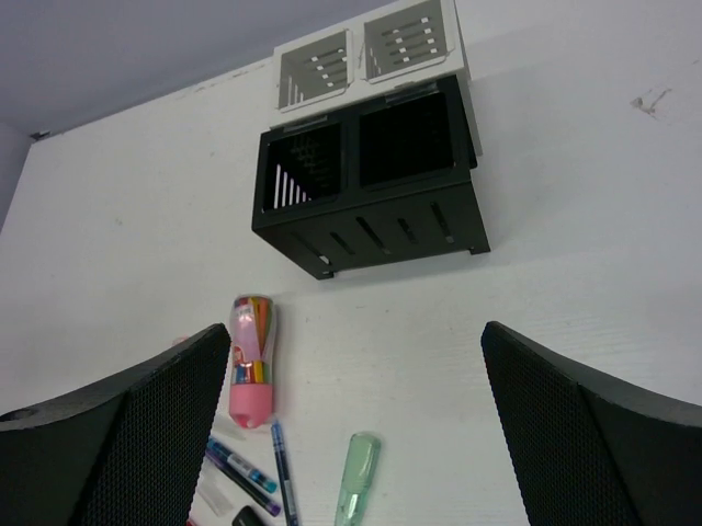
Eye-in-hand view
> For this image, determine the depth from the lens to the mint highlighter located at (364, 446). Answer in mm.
388 millimetres
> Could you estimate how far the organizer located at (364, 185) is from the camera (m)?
0.354 metres
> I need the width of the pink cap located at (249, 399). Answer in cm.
4.1 centimetres
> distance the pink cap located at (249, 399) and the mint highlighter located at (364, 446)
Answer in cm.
12.1 centimetres
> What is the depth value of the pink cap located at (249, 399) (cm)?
42.1 centimetres
